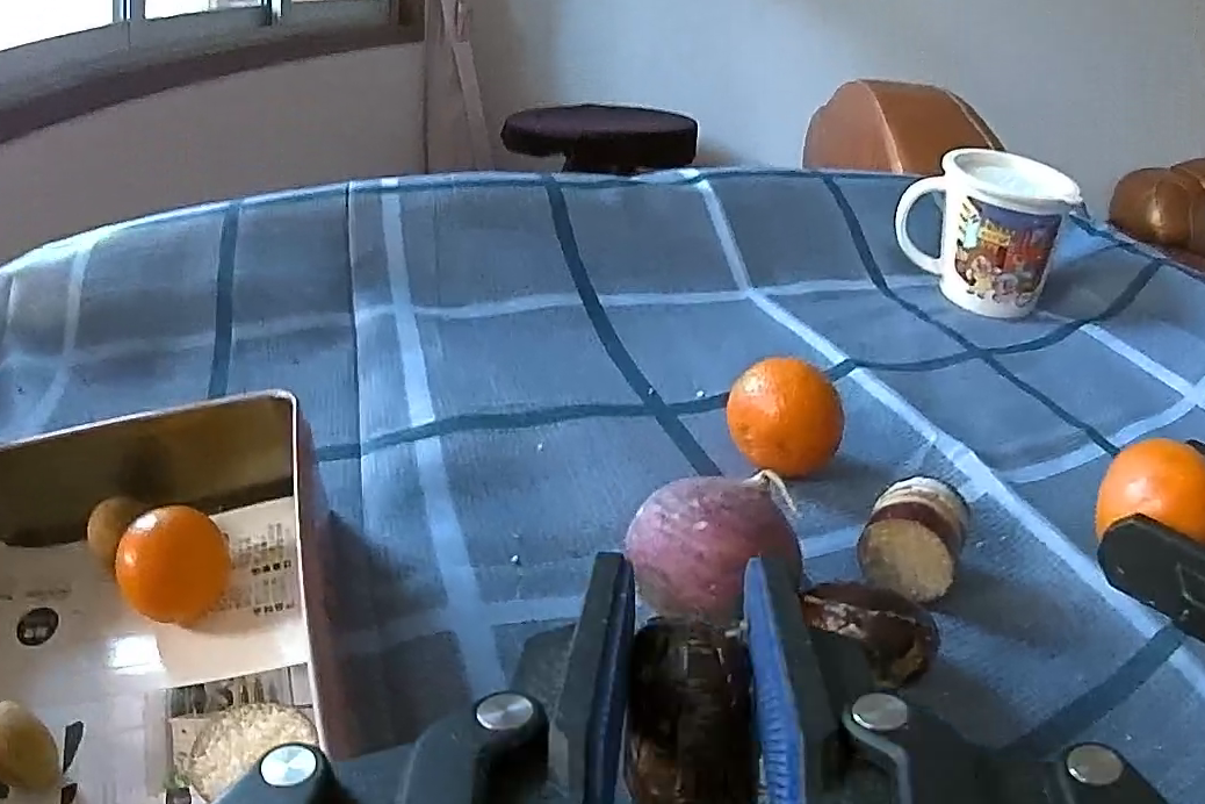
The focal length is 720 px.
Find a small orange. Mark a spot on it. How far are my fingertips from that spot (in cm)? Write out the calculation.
Where the fingertips would meet: at (679, 576), depth ≈ 13.1 cm
Small orange: at (780, 409), depth ≈ 26.4 cm
Ahead = object depth - fingertip depth = 26.4 - 13.1 = 13.3 cm
Right of the fingertips ≈ 3.7 cm
Down from the fingertips ≈ -2.7 cm
Distance = √(ahead² + right² + down²) = √(13.3² + 3.7² + (-2.7)²) = 14.1 cm
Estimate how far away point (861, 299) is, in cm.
45.6
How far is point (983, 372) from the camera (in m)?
0.382
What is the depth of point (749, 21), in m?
2.275
